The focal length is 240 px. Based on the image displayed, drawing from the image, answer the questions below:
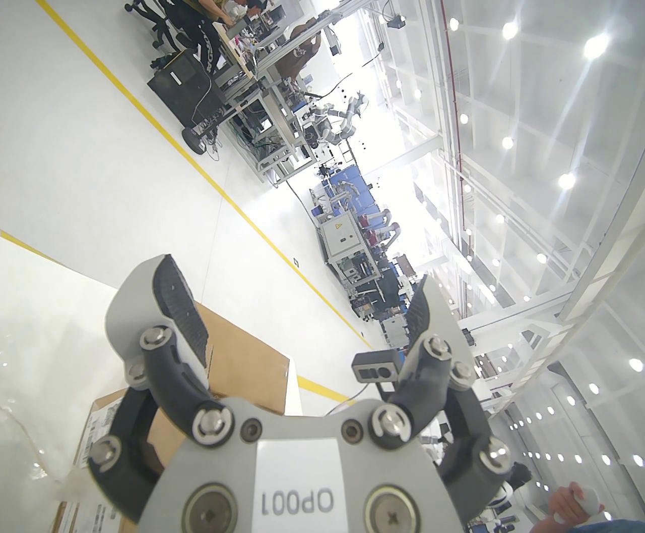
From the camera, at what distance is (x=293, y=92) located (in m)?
3.401

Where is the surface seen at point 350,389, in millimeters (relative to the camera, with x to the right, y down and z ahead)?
(584, 1686, 3144)

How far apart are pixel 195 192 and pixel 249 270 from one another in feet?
2.573

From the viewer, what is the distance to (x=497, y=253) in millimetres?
7085

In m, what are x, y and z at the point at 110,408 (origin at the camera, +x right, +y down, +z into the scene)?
(-0.277, 0.207, 0.321)

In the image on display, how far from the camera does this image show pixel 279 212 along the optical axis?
12.124ft

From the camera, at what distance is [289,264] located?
3.190 metres

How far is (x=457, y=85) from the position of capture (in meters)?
5.811

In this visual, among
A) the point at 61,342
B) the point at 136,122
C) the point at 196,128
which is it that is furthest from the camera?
the point at 196,128

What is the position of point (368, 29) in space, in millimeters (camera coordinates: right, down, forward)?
(1618, -6007, 5880)

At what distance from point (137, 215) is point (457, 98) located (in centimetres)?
781.5

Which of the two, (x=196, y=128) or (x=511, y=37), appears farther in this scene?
(x=511, y=37)

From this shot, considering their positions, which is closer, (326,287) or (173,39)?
(173,39)

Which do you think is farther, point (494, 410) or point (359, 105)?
point (494, 410)

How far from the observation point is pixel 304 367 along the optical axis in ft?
7.551

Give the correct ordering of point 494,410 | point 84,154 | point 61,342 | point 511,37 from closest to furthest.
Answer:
point 61,342 → point 84,154 → point 511,37 → point 494,410

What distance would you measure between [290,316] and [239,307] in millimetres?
820

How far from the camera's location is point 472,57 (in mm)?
4975

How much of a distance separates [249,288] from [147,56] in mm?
2356

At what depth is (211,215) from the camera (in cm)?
200.7

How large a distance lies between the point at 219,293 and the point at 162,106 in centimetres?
171.3

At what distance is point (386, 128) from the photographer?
754.1cm

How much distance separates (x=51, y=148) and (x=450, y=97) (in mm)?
7883
